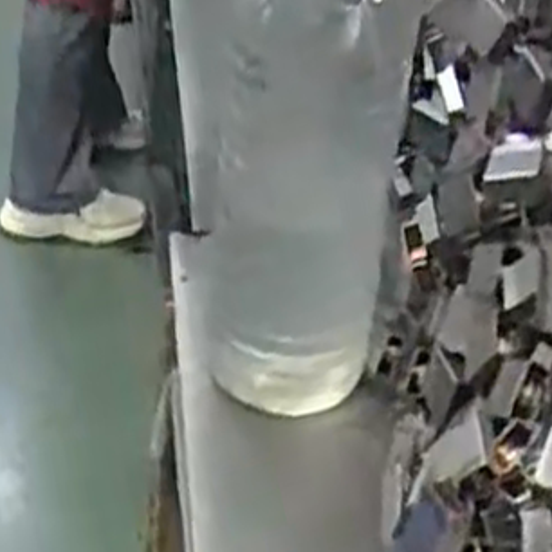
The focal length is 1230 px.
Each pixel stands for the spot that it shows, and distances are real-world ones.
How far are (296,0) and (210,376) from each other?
234mm

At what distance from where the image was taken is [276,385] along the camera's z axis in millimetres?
728

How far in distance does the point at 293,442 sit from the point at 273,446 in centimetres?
1.2

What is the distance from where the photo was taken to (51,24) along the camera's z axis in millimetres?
2492

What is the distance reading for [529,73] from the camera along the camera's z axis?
23.75 inches

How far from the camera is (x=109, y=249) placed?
2.034 meters

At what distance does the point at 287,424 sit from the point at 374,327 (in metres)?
0.082

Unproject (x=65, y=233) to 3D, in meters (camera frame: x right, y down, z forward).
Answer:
(-0.347, -0.070, 2.038)

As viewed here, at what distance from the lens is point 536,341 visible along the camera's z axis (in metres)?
0.546

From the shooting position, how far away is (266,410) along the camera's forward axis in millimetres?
737

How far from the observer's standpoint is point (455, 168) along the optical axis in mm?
630

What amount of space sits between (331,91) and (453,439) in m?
0.268

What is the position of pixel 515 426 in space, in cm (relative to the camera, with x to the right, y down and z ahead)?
(9.8, 6.2, 50.3)

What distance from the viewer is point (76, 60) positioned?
260.6cm

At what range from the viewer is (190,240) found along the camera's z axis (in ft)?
2.824

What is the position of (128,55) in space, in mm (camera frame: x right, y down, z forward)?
(-313, -471, 2643)

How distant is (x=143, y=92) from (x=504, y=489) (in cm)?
230.1

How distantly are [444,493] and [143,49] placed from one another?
88.07 inches
